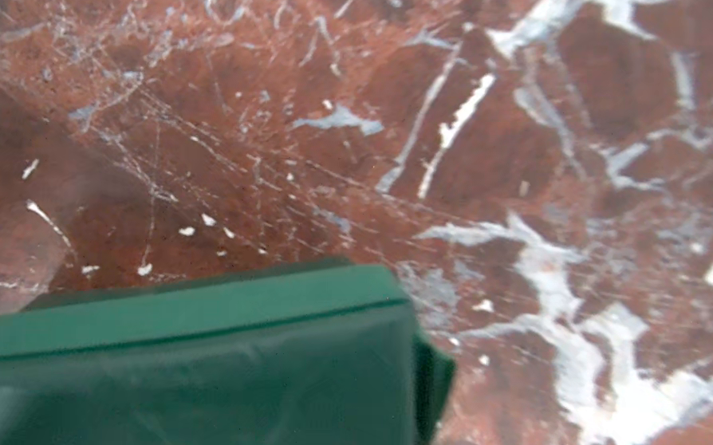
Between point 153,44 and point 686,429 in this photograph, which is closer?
point 153,44

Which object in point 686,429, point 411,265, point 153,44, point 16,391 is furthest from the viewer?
point 686,429

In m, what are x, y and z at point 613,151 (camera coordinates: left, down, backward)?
(-0.063, -0.017, -0.155)

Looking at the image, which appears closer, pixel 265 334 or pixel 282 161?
pixel 265 334

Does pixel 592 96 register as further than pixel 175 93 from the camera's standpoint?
Yes

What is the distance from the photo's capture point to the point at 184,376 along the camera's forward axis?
0.088 m

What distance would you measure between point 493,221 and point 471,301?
0.020 metres

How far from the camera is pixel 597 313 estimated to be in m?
0.161

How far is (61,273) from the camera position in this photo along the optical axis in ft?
0.421

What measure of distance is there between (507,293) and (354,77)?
0.219 feet

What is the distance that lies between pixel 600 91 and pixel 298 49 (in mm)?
76

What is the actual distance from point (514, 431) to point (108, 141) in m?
0.131

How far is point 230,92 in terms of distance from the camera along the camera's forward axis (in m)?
0.132

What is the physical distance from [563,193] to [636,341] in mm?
44

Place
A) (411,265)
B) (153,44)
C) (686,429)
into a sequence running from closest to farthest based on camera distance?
(153,44)
(411,265)
(686,429)

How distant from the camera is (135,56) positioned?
0.411 feet

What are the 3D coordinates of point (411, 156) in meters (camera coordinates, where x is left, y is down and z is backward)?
(-0.012, -0.016, -0.144)

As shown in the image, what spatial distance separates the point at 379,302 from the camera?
98 millimetres

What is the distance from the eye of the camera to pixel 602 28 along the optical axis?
149 millimetres

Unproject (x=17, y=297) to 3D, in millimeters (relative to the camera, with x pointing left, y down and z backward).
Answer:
(89, 19, -127)

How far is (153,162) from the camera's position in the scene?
0.130 meters

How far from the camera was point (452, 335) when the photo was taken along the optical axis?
0.153 metres

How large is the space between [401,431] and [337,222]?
0.056m
